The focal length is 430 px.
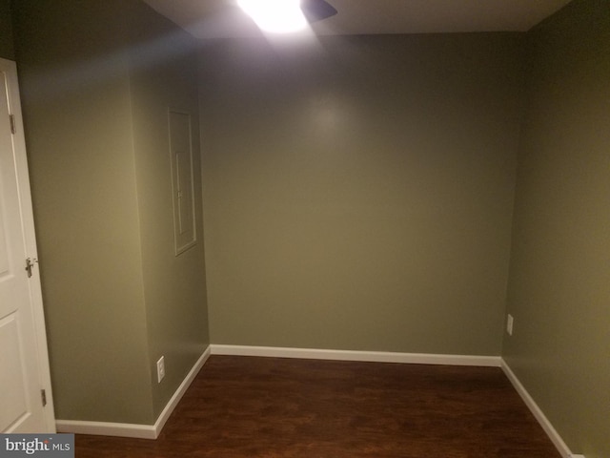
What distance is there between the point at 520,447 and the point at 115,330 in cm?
228

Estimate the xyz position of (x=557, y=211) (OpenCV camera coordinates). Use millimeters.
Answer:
(1372, -96, 2332)

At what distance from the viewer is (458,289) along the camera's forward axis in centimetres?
309

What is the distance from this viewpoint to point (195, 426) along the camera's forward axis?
249 cm

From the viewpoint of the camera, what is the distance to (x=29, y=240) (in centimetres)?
219

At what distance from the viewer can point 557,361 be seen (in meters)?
2.33

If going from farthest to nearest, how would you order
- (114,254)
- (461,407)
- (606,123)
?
(461,407), (114,254), (606,123)

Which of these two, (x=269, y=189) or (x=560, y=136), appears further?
(x=269, y=189)

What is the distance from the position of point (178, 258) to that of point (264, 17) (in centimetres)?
150

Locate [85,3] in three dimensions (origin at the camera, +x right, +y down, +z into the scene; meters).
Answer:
(-1.05, -1.07, 2.04)

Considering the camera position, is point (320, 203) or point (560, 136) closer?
point (560, 136)

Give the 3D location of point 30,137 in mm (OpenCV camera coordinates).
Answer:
(-1394, -461, 2172)

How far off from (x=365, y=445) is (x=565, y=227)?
5.17 feet

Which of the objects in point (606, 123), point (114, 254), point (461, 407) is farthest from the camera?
point (461, 407)

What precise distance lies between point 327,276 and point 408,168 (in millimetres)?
970

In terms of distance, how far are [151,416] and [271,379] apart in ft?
2.88

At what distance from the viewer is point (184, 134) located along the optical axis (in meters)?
2.79

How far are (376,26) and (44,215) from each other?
2.19 metres

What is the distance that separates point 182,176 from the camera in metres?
2.76

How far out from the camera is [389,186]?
301cm

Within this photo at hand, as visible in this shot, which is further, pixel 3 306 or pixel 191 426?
pixel 191 426

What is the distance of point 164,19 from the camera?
2410mm

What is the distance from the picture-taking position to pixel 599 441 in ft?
6.37
